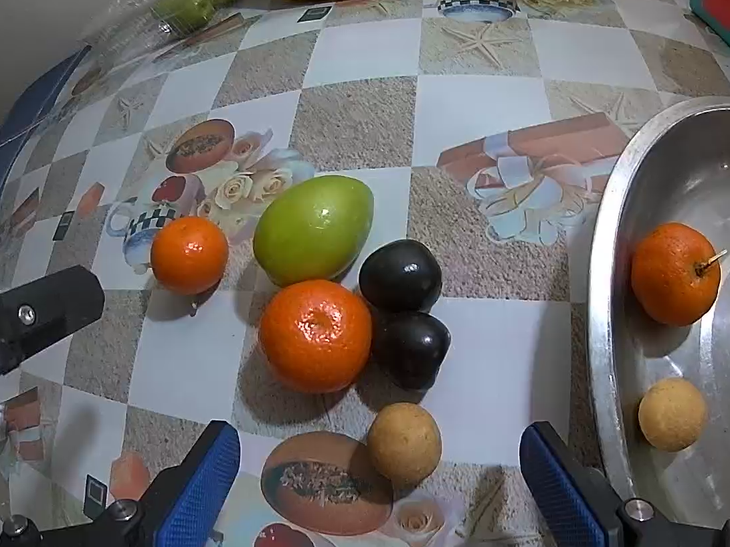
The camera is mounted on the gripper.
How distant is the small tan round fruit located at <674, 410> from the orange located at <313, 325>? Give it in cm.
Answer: 12.3 cm
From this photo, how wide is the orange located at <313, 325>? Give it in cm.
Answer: 3.8 cm
